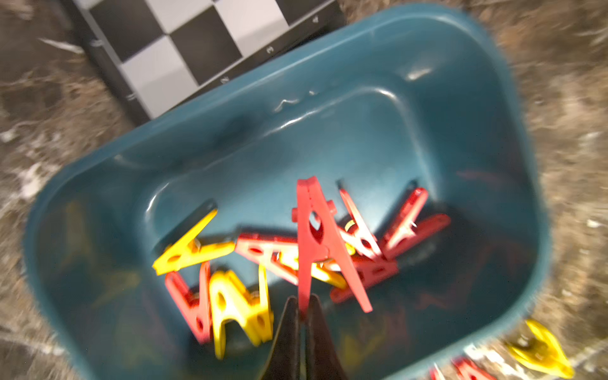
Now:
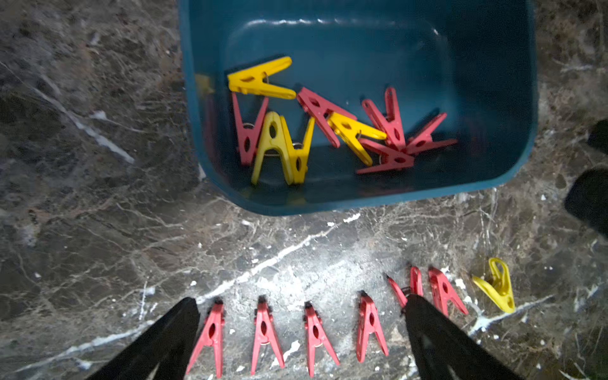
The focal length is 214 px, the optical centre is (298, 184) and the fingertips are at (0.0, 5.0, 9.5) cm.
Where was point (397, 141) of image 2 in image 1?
[369, 251]
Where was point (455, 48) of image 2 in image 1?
[418, 102]
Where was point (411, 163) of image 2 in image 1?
[395, 269]
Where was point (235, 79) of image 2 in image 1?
[161, 265]
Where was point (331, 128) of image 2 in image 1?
[284, 268]
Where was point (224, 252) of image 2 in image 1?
out of view
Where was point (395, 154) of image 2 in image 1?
[371, 266]
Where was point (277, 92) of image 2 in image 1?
[213, 254]
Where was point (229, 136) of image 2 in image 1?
[180, 317]
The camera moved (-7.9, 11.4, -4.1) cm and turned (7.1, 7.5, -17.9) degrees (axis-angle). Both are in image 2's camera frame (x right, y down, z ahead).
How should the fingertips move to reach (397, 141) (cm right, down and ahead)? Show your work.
Same point in image 1: (369, 251)
Lens distortion: small
With the camera's turn undone = (369, 251) rotated by (-7.1, -7.5, 17.9) degrees = (314, 294)
Shift in y = 294 - 141 = 153 px
Pixels from centre = 294 - 184 = 110 px
Depth = (focal length · move down - pixels from centre · move ahead) / shift = (214 · 11.4 - 110 · (-4.1)) / 153 = (2439.6 - (-451)) / 153 = 2890.6 / 153 = 18.9 cm
Right of the camera ≈ 8.7 cm
Down from the camera ≈ -3.6 cm
Offset = (right, down, depth) - fingertips = (8.7, -3.6, 18.9) - (0.0, 5.0, 9.5) = (8.7, -8.6, 9.4) cm
Is that point where the fingertips would close? no
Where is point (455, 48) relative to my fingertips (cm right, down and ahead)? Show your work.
Same point in image 1: (418, 102)
Lens distortion: small
With the camera's turn undone = (418, 102) rotated by (-7.1, -7.5, 17.9) degrees = (395, 167)
Shift in y = 167 - 48 = 119 px
Pixels from centre = 167 - 184 = -17 px
Depth = (focal length · move down - pixels from centre · move ahead) / shift = (214 · 11.4 - (-17) · (-4.1)) / 119 = (2439.6 - 69.7) / 119 = 2369.9 / 119 = 19.9 cm
Right of the camera ≈ 14.7 cm
Down from the camera ≈ -11.9 cm
Offset = (right, down, depth) - fingertips = (14.7, -11.9, 19.9) - (0.0, 5.0, 9.5) = (14.7, -16.9, 10.4) cm
Is that point where the fingertips would close? no
